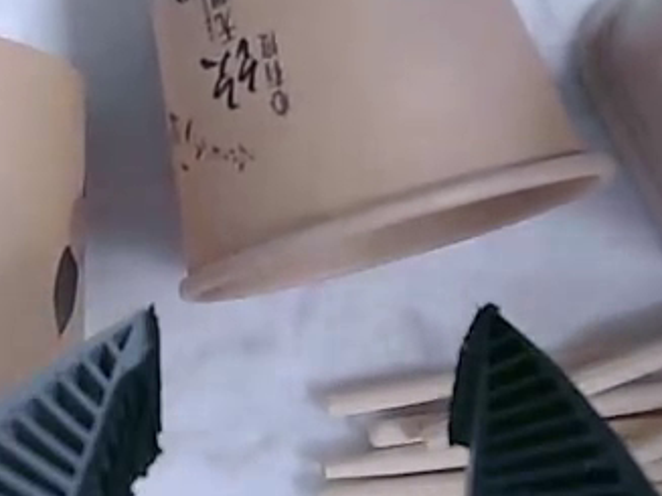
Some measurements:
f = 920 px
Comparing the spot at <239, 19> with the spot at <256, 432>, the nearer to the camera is the spot at <239, 19>.
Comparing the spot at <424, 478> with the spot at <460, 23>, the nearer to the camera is the spot at <460, 23>.
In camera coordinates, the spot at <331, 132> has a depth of 12.7 cm.
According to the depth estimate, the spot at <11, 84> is 14.1 cm from the camera.
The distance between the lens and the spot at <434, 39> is 13.2 cm.
